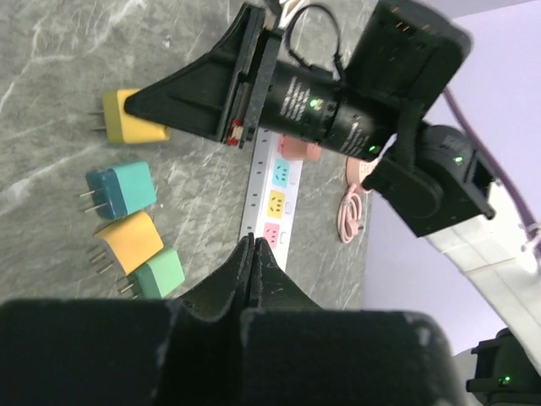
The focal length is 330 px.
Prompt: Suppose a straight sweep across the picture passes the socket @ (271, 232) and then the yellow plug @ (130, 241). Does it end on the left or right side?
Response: left

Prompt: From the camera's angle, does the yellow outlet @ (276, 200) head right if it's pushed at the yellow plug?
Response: no

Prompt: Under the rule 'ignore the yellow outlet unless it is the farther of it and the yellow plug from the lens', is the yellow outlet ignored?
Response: no

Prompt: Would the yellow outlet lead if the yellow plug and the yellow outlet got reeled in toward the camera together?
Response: no

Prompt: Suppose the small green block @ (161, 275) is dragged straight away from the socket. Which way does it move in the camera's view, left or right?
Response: left

